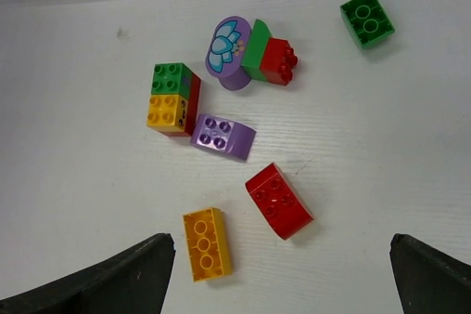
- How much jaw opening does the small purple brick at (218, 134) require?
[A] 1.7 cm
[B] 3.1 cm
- [B] 3.1 cm
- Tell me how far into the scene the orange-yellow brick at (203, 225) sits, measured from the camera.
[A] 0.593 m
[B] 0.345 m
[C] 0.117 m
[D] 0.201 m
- [B] 0.345 m
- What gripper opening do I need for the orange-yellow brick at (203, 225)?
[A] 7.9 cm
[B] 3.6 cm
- [B] 3.6 cm
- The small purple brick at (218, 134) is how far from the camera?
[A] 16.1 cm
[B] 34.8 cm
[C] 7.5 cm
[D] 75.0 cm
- [B] 34.8 cm
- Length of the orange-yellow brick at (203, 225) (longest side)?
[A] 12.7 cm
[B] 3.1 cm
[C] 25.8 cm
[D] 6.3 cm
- [D] 6.3 cm
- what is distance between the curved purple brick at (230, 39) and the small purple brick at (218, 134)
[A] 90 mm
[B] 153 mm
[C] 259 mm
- [A] 90 mm
